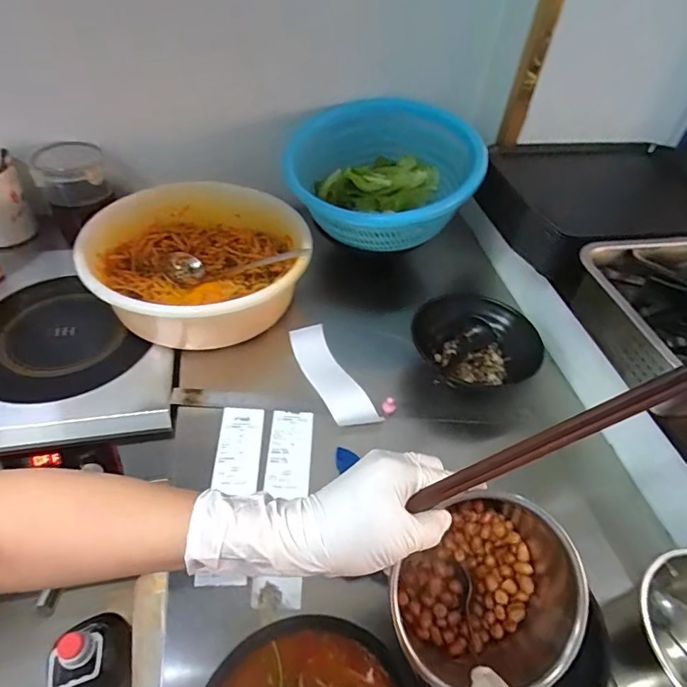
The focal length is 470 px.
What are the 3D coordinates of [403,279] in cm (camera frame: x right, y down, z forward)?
(13.7, -14.7, 107.4)

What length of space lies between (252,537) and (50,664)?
85.7 cm

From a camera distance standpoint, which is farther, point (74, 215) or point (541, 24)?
point (74, 215)

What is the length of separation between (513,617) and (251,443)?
38.4 cm

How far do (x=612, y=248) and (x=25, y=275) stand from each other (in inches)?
37.82

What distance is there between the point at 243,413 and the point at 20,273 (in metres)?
0.514

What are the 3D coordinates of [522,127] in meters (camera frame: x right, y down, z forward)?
(0.339, -0.409, 0.887)

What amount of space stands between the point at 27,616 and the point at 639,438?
55.45 inches

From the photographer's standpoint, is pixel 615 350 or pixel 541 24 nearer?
pixel 615 350

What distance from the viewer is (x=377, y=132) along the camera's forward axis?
92.0 centimetres

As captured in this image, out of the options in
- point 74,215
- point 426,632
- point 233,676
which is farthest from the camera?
point 74,215

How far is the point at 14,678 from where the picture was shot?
1.081 m

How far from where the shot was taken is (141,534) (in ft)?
0.957

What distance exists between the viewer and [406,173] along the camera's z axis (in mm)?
921

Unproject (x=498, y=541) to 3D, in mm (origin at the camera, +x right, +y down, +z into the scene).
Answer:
(131, 167, 396)

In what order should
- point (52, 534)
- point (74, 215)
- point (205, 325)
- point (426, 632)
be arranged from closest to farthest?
point (52, 534)
point (426, 632)
point (205, 325)
point (74, 215)

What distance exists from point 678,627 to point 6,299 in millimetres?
1053

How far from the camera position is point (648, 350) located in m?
0.570

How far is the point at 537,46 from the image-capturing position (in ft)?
2.625

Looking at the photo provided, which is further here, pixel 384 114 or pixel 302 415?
pixel 384 114

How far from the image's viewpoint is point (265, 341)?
31.06 inches

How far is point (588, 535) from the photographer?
2.039 ft

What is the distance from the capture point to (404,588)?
36.5cm
